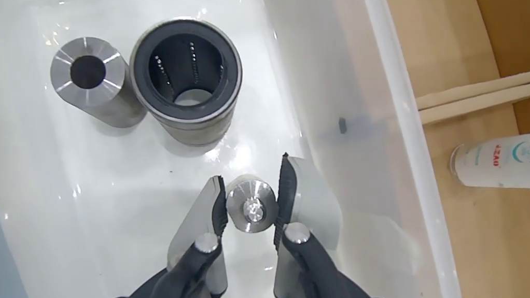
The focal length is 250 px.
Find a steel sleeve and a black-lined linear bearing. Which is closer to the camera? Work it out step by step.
Steel sleeve: pixel (89, 82), depth ≈ 13.5 cm
Black-lined linear bearing: pixel (186, 80), depth ≈ 16.5 cm
Compare the depths: 13.5 < 16.5
Closer: steel sleeve
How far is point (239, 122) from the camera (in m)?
0.191
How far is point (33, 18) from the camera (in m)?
0.169
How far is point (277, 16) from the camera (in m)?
0.186
